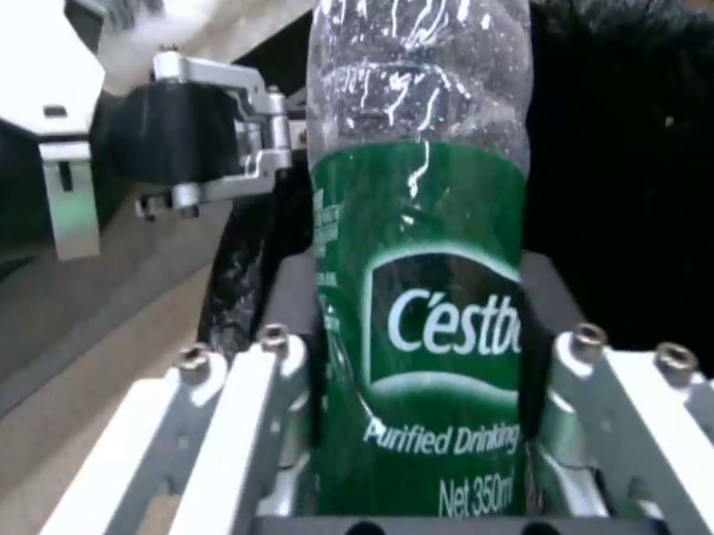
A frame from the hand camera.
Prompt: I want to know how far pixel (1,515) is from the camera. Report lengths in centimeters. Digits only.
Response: 56.6

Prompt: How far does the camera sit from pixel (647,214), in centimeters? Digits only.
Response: 20.8

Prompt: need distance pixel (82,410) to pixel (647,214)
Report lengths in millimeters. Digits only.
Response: 768

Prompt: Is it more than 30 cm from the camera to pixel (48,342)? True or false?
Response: true

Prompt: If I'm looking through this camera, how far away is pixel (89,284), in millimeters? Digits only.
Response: 688

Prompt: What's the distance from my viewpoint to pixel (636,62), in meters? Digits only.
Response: 0.186

